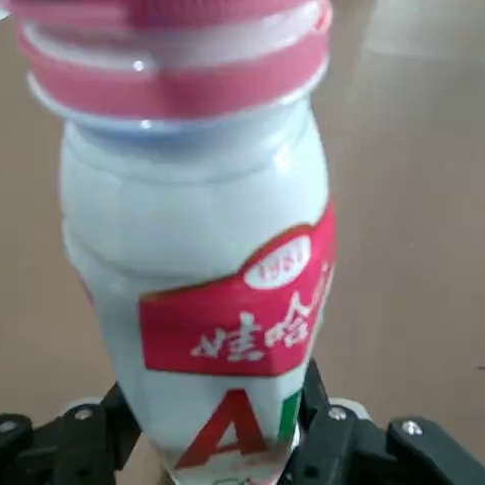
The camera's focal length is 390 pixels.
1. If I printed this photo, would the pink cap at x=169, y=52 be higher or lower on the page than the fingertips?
Higher
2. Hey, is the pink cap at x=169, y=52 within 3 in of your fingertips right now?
No
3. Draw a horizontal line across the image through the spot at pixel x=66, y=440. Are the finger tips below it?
No
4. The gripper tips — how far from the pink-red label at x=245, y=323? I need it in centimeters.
About 9.8 cm
